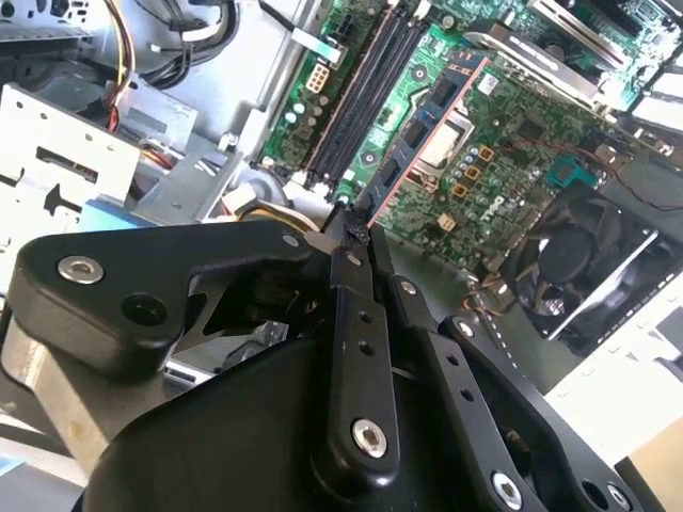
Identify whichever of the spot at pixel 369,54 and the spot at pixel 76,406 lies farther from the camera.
spot at pixel 369,54
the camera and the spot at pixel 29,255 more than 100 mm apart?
No.
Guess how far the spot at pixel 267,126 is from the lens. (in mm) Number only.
349
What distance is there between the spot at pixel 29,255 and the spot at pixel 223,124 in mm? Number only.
312
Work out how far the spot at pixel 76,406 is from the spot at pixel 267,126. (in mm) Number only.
315
